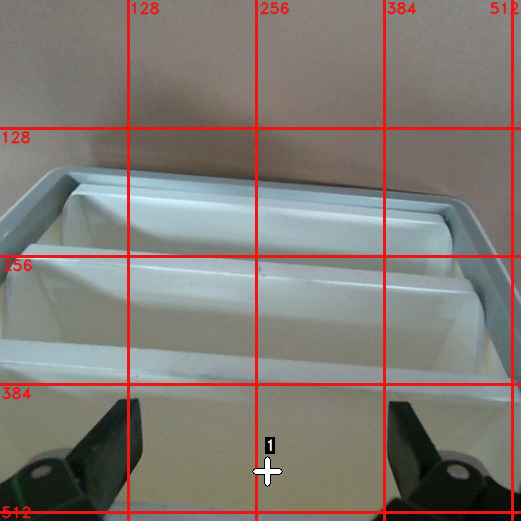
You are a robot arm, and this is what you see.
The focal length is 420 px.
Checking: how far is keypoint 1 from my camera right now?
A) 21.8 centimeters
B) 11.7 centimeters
A

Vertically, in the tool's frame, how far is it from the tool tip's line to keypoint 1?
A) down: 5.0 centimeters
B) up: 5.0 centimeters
A

